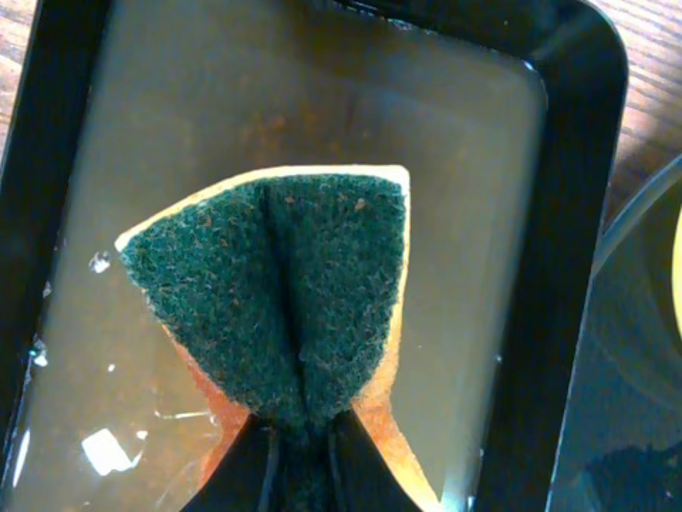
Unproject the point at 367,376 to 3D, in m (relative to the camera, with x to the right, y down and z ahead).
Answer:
(0.004, 0.021, 0.080)

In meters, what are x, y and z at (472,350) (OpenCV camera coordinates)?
(0.052, 0.038, 0.190)

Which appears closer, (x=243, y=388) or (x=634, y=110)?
(x=243, y=388)

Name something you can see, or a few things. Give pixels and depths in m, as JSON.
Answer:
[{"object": "black basin", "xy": [569, 214], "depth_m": 0.175}, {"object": "green-and-orange sponge", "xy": [286, 290], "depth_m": 0.081}]

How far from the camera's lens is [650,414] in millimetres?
211

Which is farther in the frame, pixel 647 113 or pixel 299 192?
pixel 647 113

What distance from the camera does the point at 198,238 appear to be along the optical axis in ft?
0.247

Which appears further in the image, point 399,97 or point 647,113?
point 647,113

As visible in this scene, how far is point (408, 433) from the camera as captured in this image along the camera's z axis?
18.5 cm

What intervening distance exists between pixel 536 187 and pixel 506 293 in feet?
0.147

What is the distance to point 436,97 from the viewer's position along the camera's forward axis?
18.6 centimetres

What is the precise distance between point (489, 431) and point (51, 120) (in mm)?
193

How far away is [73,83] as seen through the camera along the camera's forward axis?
0.142 meters

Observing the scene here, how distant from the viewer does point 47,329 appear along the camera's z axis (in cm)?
15.1

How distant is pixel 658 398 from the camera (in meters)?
0.212

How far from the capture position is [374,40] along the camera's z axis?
180 mm

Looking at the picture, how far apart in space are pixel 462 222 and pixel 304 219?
0.404 feet
